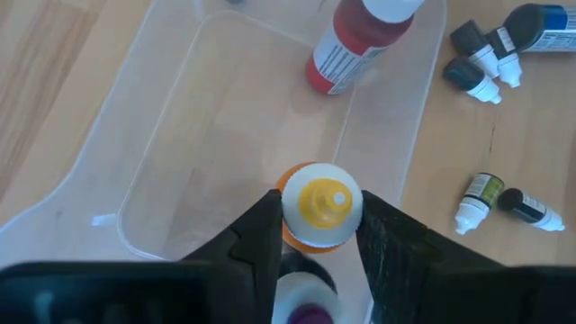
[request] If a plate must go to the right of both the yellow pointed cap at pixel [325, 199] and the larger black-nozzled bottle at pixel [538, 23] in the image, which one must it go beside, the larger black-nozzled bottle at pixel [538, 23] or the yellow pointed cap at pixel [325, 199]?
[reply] the larger black-nozzled bottle
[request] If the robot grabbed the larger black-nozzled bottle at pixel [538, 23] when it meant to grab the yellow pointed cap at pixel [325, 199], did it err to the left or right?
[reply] right
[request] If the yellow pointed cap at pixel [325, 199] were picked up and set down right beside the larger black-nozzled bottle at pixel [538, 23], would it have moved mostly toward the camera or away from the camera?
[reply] away from the camera
